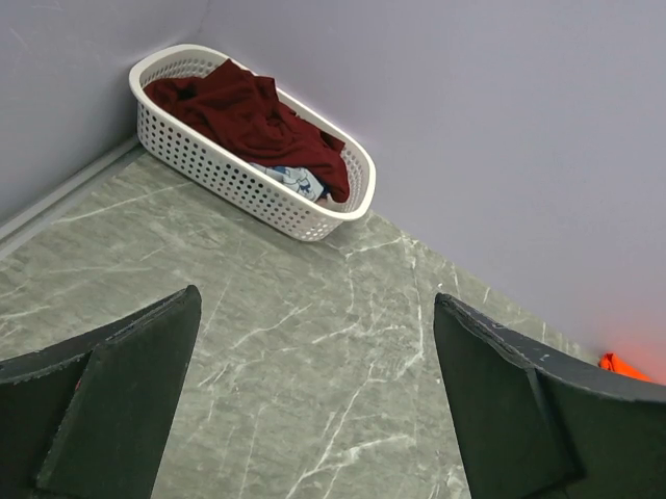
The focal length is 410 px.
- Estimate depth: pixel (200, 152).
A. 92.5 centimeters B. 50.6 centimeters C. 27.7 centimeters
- B
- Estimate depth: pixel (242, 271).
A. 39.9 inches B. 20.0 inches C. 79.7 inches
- B
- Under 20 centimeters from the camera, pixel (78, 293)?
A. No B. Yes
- A
